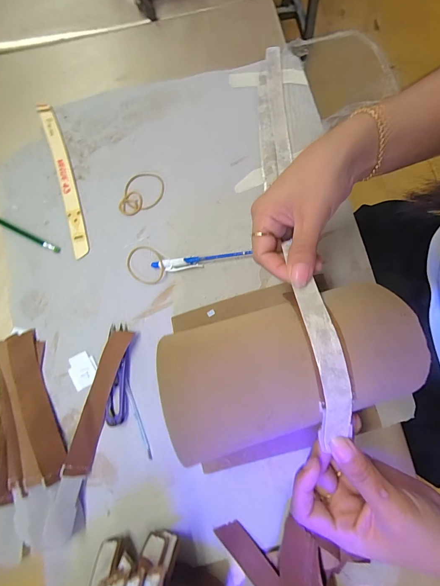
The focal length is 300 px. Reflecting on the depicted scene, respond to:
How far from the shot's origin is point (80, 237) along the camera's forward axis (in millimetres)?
345

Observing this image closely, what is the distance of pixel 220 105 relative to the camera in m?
0.371

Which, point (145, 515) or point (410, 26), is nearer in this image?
point (145, 515)

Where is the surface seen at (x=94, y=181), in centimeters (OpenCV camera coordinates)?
(-14.9, -13.3, 35.5)

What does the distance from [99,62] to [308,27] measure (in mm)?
1083

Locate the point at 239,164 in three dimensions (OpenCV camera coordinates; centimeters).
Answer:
(2.3, -15.6, 36.1)

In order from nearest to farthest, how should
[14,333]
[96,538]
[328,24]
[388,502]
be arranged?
[388,502] < [96,538] < [14,333] < [328,24]

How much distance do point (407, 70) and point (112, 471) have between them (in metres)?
1.715

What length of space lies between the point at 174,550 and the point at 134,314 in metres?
0.221

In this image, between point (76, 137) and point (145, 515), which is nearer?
point (145, 515)

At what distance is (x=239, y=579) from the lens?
0.969 feet

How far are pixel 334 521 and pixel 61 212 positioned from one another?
0.396 meters

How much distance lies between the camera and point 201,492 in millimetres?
305

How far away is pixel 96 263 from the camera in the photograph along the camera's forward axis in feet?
1.118

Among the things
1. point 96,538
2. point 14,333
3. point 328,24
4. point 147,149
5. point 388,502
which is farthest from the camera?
point 328,24

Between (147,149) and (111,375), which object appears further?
(147,149)

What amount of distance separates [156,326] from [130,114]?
0.867ft

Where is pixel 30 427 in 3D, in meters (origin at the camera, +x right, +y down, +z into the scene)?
(-0.190, 0.135, 0.302)

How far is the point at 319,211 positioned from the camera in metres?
0.229

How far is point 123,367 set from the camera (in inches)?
12.48

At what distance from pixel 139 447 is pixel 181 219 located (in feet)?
0.825

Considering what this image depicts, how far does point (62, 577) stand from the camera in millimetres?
288

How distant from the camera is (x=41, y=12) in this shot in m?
0.406
